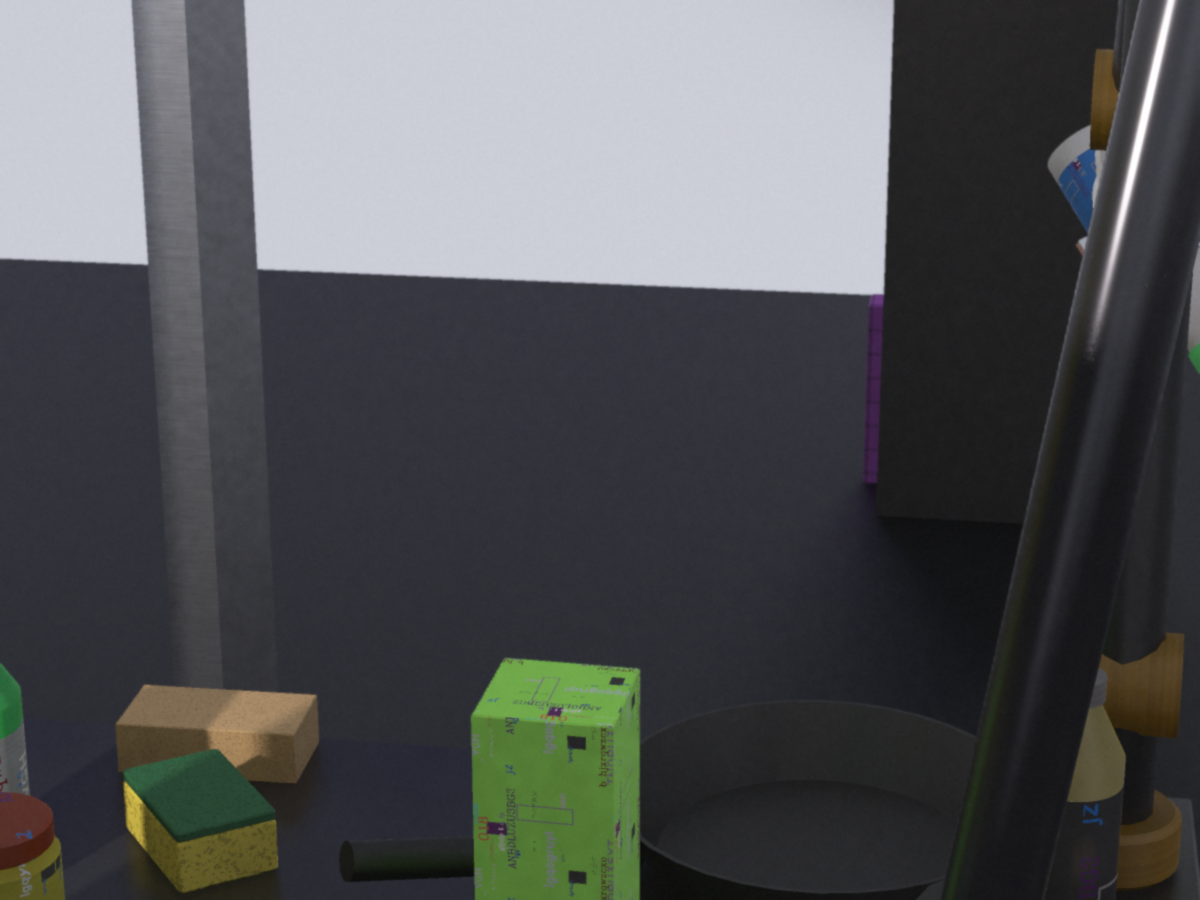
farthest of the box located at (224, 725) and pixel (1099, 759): the box located at (224, 725)
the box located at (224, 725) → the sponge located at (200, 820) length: 0.13m
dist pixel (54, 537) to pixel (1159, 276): 3.65m
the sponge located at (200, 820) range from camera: 1.48m
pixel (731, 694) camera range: 3.91m
